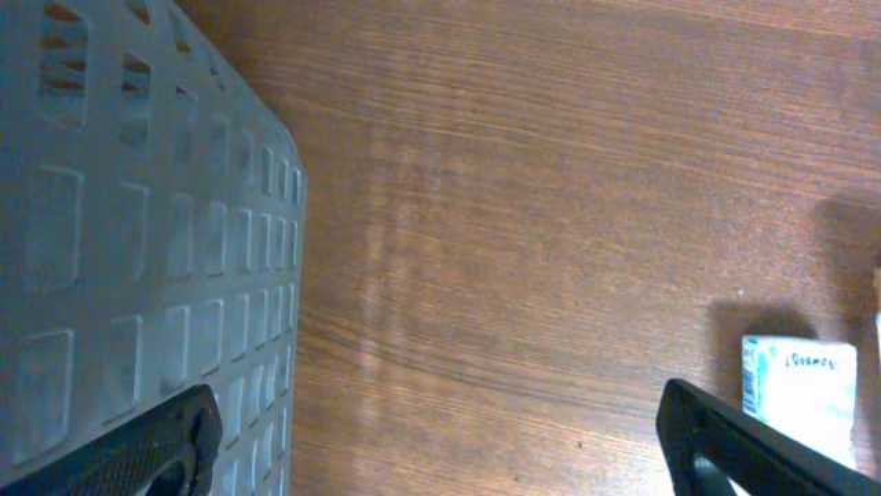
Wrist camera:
The small box located at <797, 393>, left or right of the fingertips, and how much? Use millimetres. Use signs: + is left.
Answer:
-204
The grey perforated bin located at <138, 207>, left or right of the fingertips, and how much? Use millimetres. Use signs: + is left.
Answer:
84
how far ahead of the gripper tips is the small box located at <797, 393> along its axis
Use millimetres.
Answer:
121
How much do I need to move up or down, in my own frame, to center the gripper on the grey perforated bin located at <138, 207>? Use millimetres. Positive means down.
Answer:
-28
